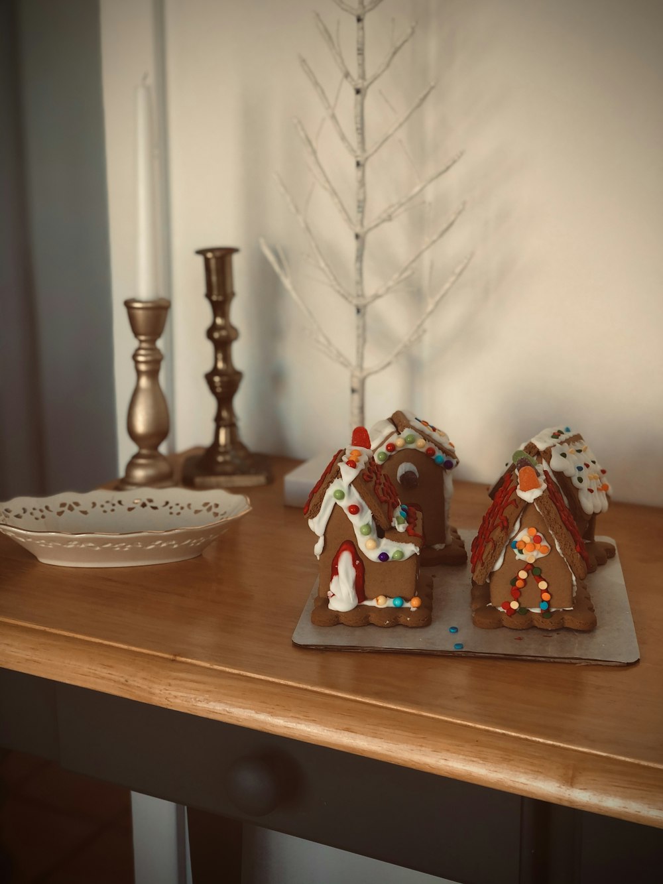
nearest to cam (the gingerbread house located at (366,546)|the brass candlestick holder located at (223,387)):
The gingerbread house.
the bare tree branch located at (314,244) depth (from camera):
105.1cm.
depth to the candlestick base located at (147,398):
106.1cm.
viewer distance to the white taper candle:
102.6cm.
less depth (the surface at (27,640) vs the surface at (213,223)):
The surface at (27,640).
range to the surface at (223,261):
109.2cm.
the white taper candle located at (146,199) / the bare tree branch located at (314,244) distance:
14.2cm.
